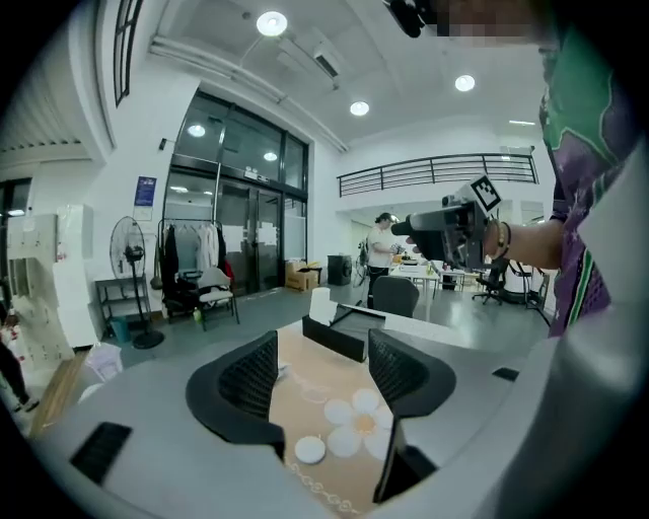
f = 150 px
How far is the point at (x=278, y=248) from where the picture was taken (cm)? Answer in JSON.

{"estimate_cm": 398}

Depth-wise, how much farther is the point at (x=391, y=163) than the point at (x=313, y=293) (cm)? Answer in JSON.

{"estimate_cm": 377}

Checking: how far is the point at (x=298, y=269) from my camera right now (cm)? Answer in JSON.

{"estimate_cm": 392}

